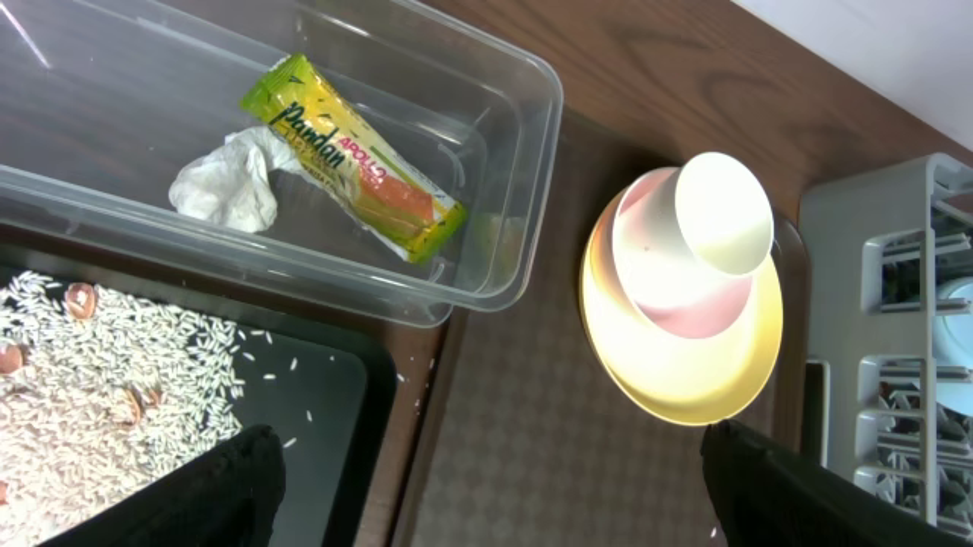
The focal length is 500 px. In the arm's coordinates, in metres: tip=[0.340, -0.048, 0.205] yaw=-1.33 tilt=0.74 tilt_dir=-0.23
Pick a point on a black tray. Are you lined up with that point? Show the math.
Black tray: at (339, 386)
Where the gripper would land if lowered vertically: (349, 395)
Error right in the picture ≈ -0.006 m
Error up in the picture ≈ 0.005 m
Picture right, in the arm's axes = (cos(yaw), sin(yaw)) = (cos(-1.33), sin(-1.33)) = (0.238, -0.971)
Picture up, in the arm's axes = (-sin(yaw), cos(yaw)) = (0.971, 0.238)
Move = error right * picture right + error up * picture up = -0.006 * (0.238, -0.971) + 0.005 * (0.971, 0.238) = (0.003, 0.007) m
New position = tip + move = (0.340, -0.048) + (0.003, 0.007) = (0.343, -0.041) m
Distance to move = sqrt(0.003^2 + 0.007^2) = 0.008 m
Lined up (within 0.02 m)? 0.008 < 0.02, so yes
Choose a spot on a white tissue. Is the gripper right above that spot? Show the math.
White tissue: at (221, 195)
Where the gripper would land if lowered vertically: (349, 395)
Error right in the picture ≈ -0.073 m
Error up in the picture ≈ 0.100 m
Picture right, in the arm's axes = (cos(yaw), sin(yaw)) = (cos(-1.33), sin(-1.33)) = (0.238, -0.971)
Picture up, in the arm's axes = (-sin(yaw), cos(yaw)) = (0.971, 0.238)
Move = error right * picture right + error up * picture up = -0.073 * (0.238, -0.971) + 0.100 * (0.971, 0.238) = (0.080, 0.095) m
New position = tip + move = (0.340, -0.048) + (0.080, 0.095) = (0.420, 0.047) m
Distance to move = sqrt(0.080^2 + 0.095^2) = 0.124 m
Lined up (within 0.02 m)? 0.124 >= 0.02, so no
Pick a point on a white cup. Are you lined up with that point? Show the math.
White cup: at (694, 221)
Where the gripper would land if lowered vertically: (349, 395)
Error right in the picture ≈ 0.183 m
Error up in the picture ≈ 0.103 m
Picture right, in the arm's axes = (cos(yaw), sin(yaw)) = (cos(-1.33), sin(-1.33)) = (0.238, -0.971)
Picture up, in the arm's axes = (-sin(yaw), cos(yaw)) = (0.971, 0.238)
Move = error right * picture right + error up * picture up = 0.183 * (0.238, -0.971) + 0.103 * (0.971, 0.238) = (0.144, -0.153) m
New position = tip + move = (0.340, -0.048) + (0.144, -0.153) = (0.484, -0.201) m
Distance to move = sqrt(0.144^2 + (-0.153)^2) = 0.210 m
Lined up (within 0.02 m)? 0.210 >= 0.02, so no
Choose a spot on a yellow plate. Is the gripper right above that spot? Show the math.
Yellow plate: at (694, 380)
Where the gripper would land if lowered vertically: (349, 395)
Error right in the picture ≈ 0.251 m
Error up in the picture ≈ 0.007 m
Picture right, in the arm's axes = (cos(yaw), sin(yaw)) = (cos(-1.33), sin(-1.33)) = (0.238, -0.971)
Picture up, in the arm's axes = (-sin(yaw), cos(yaw)) = (0.971, 0.238)
Move = error right * picture right + error up * picture up = 0.251 * (0.238, -0.971) + 0.007 * (0.971, 0.238) = (0.067, -0.242) m
New position = tip + move = (0.340, -0.048) + (0.067, -0.242) = (0.407, -0.290) m
Distance to move = sqrt(0.067^2 + (-0.242)^2) = 0.251 m
Lined up (within 0.02 m)? 0.251 >= 0.02, so no
